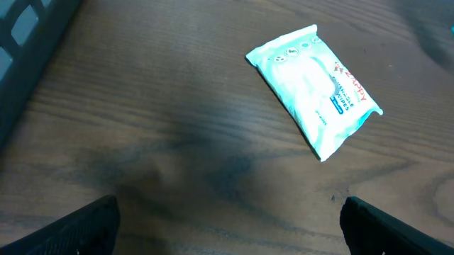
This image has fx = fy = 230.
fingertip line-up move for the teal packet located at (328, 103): 8.9 cm right / 0.2 cm up
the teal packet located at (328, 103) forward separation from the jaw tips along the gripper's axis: 12.3 cm
